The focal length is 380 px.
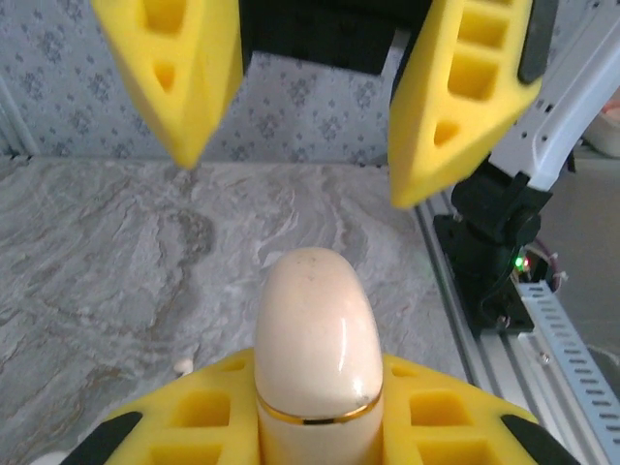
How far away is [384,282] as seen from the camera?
1.532ft

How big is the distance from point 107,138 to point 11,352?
462 mm

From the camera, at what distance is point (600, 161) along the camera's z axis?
0.703 metres

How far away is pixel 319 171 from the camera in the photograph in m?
0.650

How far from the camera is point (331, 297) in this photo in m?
0.066

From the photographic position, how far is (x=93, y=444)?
2.17 inches

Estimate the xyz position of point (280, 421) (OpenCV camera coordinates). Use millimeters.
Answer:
(-5, 28, 56)

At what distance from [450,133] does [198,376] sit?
75mm

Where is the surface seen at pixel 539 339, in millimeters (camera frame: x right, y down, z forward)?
(246, 116, 412)

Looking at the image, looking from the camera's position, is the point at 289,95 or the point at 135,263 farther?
the point at 289,95

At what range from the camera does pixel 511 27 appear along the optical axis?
86 millimetres

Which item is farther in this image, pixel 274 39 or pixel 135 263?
pixel 135 263

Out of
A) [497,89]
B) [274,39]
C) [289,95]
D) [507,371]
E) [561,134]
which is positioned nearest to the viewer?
[497,89]

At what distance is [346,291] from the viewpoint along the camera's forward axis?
0.227 ft

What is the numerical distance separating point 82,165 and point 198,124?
67.0 cm

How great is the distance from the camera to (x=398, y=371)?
0.078 meters

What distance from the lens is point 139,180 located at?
2.016ft

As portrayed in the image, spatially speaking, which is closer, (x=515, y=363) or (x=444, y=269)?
(x=515, y=363)

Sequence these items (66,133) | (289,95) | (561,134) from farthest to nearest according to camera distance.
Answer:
(66,133) → (289,95) → (561,134)

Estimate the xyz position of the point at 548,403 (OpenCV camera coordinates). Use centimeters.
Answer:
(22.3, 16.3, 35.9)

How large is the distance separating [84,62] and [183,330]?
513mm

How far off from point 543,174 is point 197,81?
1.210ft

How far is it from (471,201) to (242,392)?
0.386 metres
